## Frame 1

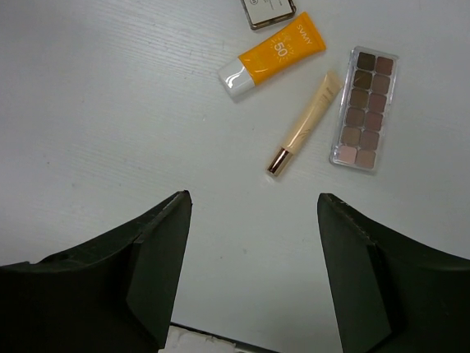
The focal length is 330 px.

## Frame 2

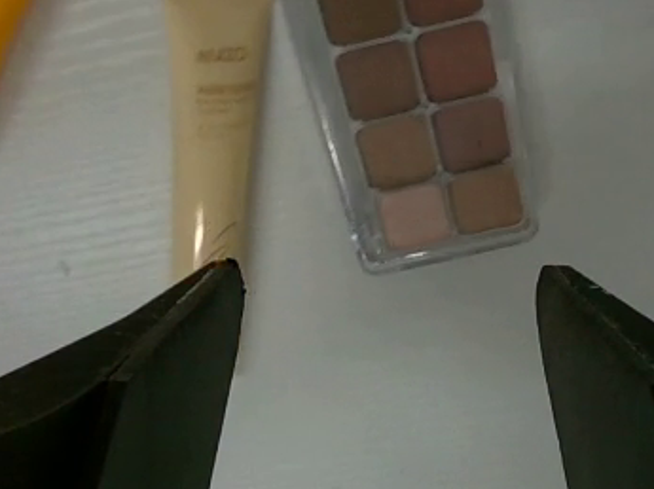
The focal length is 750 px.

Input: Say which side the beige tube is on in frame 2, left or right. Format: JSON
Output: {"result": "left"}
